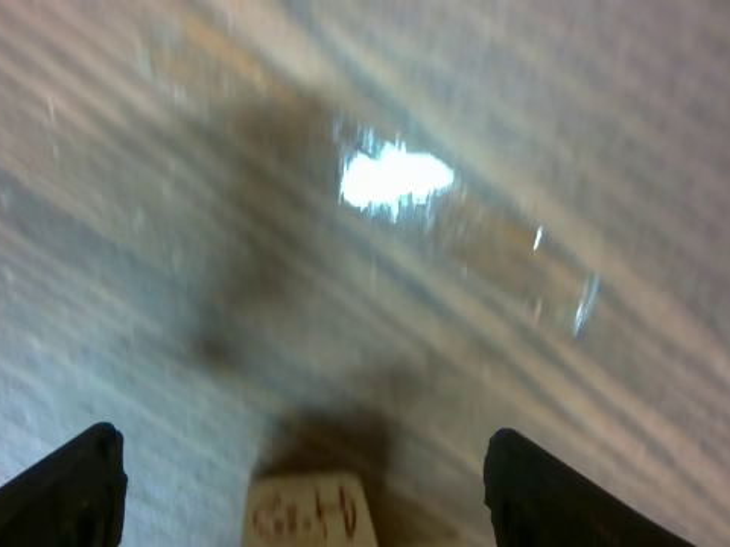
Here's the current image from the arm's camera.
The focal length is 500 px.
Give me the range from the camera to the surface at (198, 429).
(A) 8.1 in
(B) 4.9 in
B
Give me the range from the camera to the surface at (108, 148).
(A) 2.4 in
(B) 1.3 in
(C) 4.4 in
C
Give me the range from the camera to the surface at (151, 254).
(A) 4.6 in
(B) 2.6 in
A
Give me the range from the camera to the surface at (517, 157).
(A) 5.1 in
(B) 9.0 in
A
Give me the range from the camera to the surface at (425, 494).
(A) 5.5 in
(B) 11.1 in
A
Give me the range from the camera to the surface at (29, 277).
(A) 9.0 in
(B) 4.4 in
B
